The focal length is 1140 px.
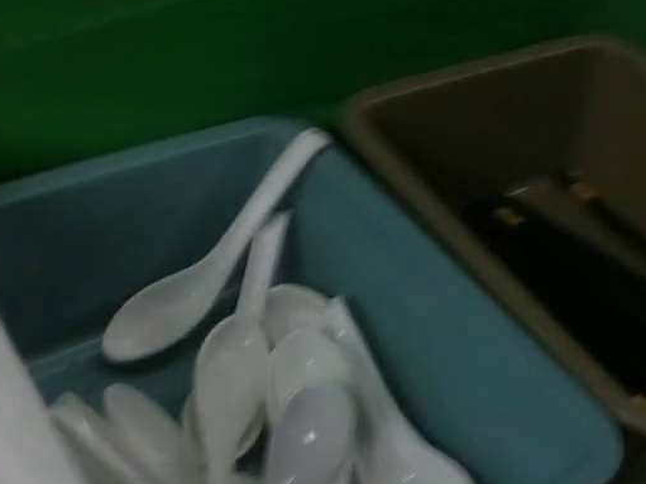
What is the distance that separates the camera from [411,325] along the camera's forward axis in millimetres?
612

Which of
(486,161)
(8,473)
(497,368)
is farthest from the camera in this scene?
(486,161)

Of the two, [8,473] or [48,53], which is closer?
[8,473]

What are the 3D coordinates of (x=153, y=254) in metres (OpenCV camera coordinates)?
(-0.094, 0.008, 0.672)

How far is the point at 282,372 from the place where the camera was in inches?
23.21

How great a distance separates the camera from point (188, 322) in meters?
0.650

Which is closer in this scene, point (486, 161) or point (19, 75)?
point (19, 75)

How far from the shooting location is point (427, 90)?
0.719 m

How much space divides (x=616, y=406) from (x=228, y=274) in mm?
241

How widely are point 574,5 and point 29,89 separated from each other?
14.94 inches

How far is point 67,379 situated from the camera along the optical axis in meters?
0.645

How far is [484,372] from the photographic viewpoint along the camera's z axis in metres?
0.564

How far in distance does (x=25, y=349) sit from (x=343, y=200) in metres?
0.188

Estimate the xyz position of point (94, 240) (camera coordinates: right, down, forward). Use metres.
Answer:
(-0.120, 0.000, 0.643)

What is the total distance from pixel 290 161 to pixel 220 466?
0.599 ft

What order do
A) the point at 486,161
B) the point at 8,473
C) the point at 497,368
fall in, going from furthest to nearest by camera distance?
the point at 486,161 > the point at 497,368 > the point at 8,473

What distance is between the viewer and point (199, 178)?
66.4 cm

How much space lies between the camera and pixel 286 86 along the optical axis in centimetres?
69.0

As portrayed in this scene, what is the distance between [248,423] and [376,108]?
220 mm

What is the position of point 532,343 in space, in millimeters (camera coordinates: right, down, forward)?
(102, 49, 552)

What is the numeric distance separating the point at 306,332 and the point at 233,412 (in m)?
0.056

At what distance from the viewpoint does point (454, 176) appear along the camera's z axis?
2.529 feet
